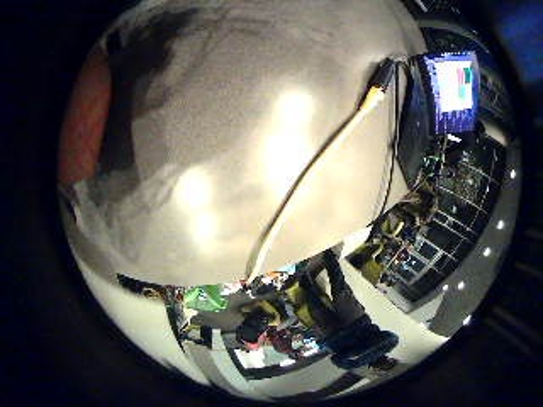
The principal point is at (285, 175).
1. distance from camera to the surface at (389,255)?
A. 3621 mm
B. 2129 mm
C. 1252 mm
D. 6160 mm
B
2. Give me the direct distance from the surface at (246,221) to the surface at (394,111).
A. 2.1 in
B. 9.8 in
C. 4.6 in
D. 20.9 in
B
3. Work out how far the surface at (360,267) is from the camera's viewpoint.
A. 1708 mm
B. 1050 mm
A
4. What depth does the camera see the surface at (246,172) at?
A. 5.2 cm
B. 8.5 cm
B
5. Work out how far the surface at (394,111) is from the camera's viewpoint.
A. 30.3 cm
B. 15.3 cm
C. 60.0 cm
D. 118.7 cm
B
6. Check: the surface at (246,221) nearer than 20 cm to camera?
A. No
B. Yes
B
